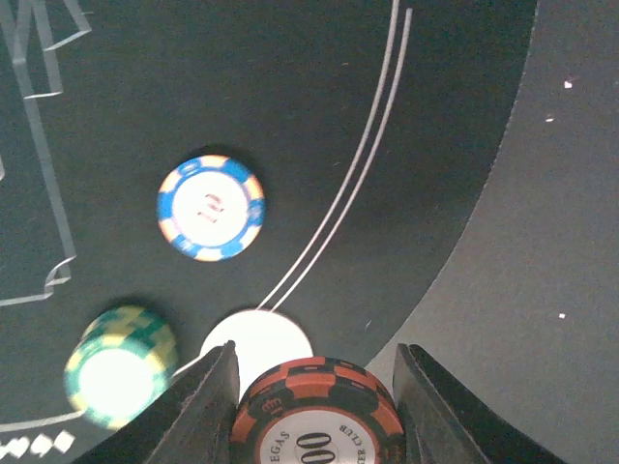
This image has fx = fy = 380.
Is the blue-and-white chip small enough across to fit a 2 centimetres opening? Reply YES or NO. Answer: NO
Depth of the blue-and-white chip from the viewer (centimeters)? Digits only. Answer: 14.4
